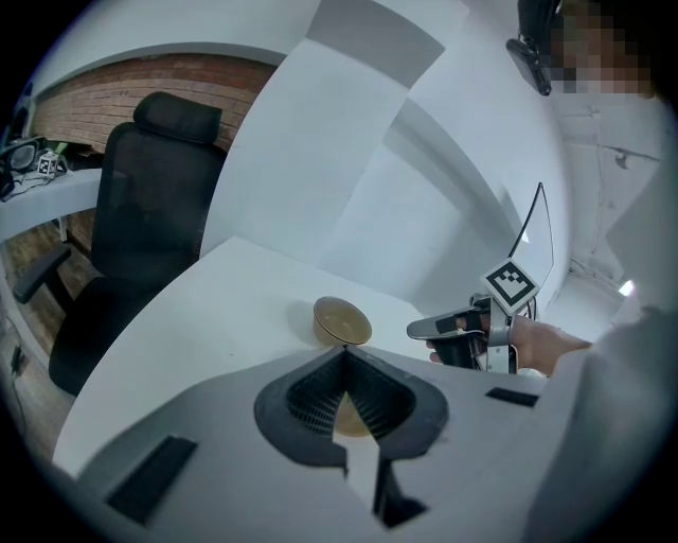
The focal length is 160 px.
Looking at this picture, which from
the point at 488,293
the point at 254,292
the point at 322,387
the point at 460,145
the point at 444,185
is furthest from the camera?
the point at 444,185

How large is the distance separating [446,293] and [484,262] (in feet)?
1.322

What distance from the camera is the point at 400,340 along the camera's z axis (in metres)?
0.399

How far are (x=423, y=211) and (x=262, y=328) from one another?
82.5 centimetres

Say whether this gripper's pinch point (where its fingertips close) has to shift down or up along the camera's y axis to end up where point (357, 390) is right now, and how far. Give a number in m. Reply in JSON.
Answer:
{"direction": "down", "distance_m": 0.023}

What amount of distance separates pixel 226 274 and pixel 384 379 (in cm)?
34.1

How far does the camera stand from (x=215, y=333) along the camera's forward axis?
0.178m

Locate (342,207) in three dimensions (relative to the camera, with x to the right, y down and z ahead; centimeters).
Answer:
(0.8, -19.7, 48.6)

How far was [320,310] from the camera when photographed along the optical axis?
0.293 m

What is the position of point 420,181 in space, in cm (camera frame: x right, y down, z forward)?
(37.8, -41.5, 65.6)

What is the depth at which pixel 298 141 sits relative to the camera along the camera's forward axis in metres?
0.382

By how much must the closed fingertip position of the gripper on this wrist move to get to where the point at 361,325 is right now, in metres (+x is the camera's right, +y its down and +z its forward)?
(0.035, 0.058, 0.197)

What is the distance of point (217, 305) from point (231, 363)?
102mm

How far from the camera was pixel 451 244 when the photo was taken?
2.759ft

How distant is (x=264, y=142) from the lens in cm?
36.5

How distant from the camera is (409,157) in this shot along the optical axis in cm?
60.0

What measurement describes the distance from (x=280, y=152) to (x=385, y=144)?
1.471ft

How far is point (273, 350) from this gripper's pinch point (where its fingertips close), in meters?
0.158

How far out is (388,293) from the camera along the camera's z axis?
35.60 inches

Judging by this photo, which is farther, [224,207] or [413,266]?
[413,266]

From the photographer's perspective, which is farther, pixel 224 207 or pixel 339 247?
pixel 339 247

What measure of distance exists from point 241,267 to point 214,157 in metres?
0.456

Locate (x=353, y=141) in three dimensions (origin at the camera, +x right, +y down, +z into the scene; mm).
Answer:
(39, -386, 406)

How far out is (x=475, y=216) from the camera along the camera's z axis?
2.584ft

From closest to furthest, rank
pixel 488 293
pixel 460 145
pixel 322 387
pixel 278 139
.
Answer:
pixel 322 387, pixel 488 293, pixel 278 139, pixel 460 145

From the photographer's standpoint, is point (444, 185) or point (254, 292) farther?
point (444, 185)

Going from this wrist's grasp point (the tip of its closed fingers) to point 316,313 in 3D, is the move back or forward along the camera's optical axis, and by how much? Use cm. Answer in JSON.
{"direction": "forward", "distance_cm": 15.0}
